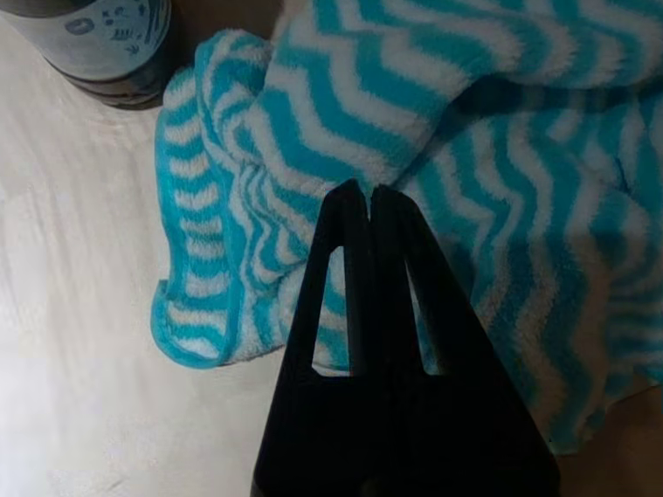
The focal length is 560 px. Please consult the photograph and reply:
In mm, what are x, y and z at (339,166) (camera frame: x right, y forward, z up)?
(2, 165, 24)

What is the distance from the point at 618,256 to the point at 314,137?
0.328ft

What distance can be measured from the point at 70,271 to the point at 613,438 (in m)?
0.285

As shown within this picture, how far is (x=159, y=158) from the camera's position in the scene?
257 millimetres

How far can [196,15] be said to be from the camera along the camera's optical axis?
0.301m

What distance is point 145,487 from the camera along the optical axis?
270 mm

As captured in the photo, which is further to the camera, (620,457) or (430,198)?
(620,457)

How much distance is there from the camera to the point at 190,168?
246 mm

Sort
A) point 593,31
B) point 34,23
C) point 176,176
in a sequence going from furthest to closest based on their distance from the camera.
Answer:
point 176,176, point 34,23, point 593,31

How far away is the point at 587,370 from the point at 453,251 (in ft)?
0.188

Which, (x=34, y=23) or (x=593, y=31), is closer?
(x=593, y=31)

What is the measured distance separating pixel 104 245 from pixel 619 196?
23.5 centimetres

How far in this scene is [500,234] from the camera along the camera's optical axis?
0.575 feet

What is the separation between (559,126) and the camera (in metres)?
0.178

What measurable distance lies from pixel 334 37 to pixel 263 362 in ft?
0.541

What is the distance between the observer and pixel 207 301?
234 millimetres

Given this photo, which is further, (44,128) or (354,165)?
(44,128)

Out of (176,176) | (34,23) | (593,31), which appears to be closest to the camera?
(593,31)

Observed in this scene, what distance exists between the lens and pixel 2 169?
290 millimetres

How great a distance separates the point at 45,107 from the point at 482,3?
238mm

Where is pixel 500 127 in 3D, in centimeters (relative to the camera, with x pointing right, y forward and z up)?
(5.3, 17.6, 3.8)

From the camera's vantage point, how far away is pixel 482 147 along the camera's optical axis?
176mm

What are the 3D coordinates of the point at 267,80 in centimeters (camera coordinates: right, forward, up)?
(-2.1, 17.9, 5.4)
